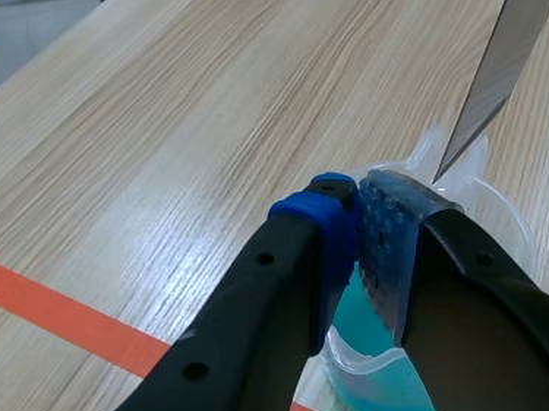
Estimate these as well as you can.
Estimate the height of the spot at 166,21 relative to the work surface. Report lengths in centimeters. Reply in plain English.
It's 0.0 centimeters up.
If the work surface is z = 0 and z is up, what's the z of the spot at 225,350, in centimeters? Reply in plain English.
Its height is 20.5 centimeters.
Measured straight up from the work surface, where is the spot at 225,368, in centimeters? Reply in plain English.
Its height is 20.6 centimeters.
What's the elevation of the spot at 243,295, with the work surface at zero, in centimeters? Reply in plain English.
Its height is 20.0 centimeters.
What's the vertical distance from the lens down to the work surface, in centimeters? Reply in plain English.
It's 27.2 centimeters up.
